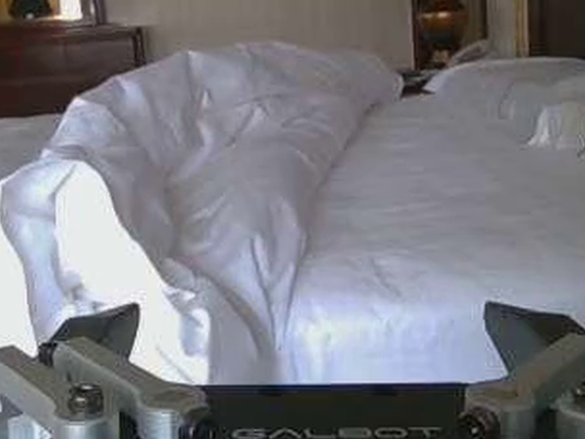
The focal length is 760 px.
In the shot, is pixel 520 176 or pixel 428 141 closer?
pixel 520 176

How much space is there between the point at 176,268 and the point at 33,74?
324.4 cm

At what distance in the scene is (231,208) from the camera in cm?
98.6

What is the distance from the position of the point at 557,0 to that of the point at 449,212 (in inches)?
62.90

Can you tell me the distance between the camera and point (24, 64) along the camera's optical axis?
370.4 centimetres

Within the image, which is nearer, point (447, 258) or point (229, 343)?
point (229, 343)

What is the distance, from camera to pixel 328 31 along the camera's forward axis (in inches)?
168.26

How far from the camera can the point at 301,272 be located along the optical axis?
3.255ft

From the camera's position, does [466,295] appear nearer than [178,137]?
Yes

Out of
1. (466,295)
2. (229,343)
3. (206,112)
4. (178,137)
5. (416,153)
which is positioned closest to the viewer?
(229,343)

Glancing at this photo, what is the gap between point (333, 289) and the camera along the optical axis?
0.955m

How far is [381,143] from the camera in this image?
183.0 cm

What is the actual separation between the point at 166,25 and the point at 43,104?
2.785ft

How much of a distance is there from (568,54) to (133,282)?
83.97 inches

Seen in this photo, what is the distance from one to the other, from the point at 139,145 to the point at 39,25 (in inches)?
135.86

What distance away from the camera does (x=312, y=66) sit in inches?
63.94

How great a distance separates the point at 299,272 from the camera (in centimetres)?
99.3

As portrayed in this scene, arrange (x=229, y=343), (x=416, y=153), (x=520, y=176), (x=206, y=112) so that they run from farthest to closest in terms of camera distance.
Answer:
(x=416, y=153)
(x=520, y=176)
(x=206, y=112)
(x=229, y=343)

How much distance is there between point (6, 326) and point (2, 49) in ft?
11.051

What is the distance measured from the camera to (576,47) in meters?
2.405

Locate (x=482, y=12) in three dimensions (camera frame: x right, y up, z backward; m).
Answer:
(0.821, 0.899, -3.244)

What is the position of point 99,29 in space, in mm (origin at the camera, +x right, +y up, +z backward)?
(-971, 951, -3714)

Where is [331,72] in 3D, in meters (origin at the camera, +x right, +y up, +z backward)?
(0.087, 0.329, -1.675)
